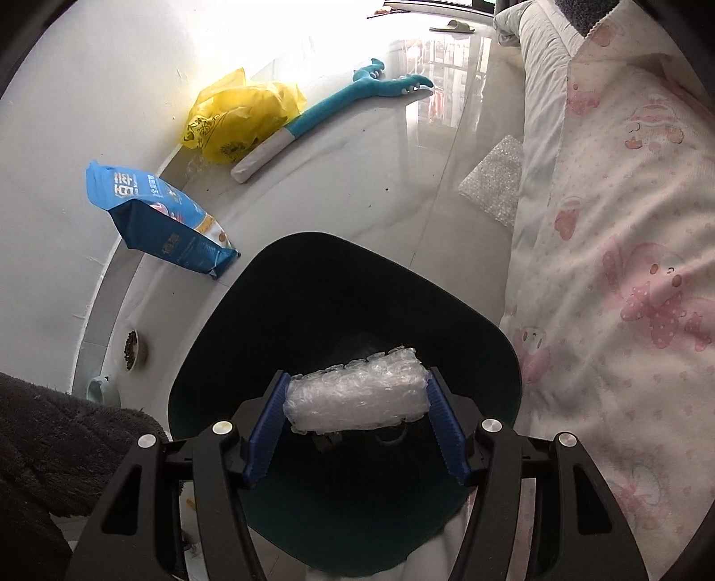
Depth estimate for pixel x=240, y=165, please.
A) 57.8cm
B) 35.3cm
A) 57.8cm

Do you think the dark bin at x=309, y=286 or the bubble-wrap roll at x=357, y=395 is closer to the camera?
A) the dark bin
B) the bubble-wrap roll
B) the bubble-wrap roll

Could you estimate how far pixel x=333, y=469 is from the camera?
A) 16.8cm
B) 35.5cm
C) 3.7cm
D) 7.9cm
B) 35.5cm

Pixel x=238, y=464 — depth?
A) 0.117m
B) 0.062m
B) 0.062m

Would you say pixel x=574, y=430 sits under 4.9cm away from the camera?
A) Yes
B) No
B) No

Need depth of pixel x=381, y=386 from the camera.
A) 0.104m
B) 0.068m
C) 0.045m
A) 0.104m

